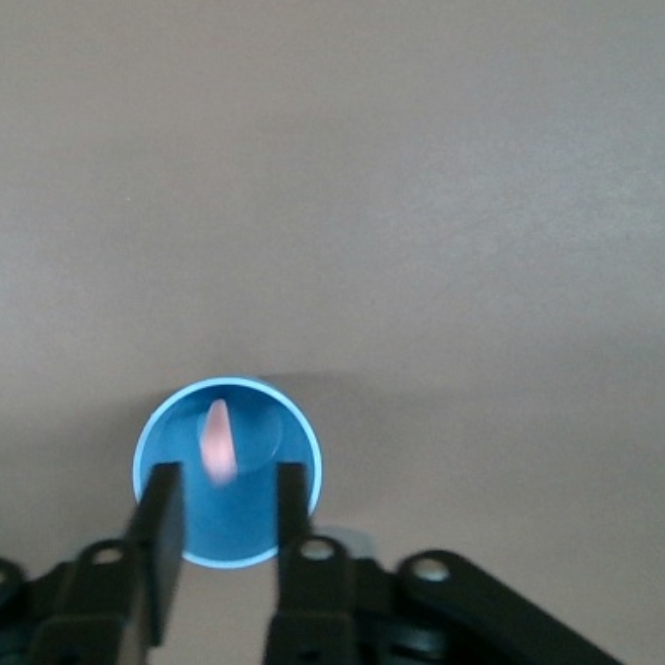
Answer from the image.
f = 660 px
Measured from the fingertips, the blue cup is 0.16 meters away.
